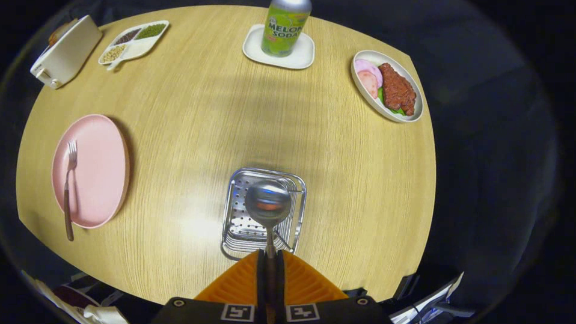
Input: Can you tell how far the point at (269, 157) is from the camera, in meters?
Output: About 0.285 meters.
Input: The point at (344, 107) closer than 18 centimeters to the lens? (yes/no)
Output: No.
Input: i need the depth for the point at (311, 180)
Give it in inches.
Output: About 11.5 inches.
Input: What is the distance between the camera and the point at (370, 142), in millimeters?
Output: About 331 millimeters.
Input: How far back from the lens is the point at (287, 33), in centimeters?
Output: About 25.0 centimeters.
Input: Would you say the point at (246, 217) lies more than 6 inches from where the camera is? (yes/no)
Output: Yes.
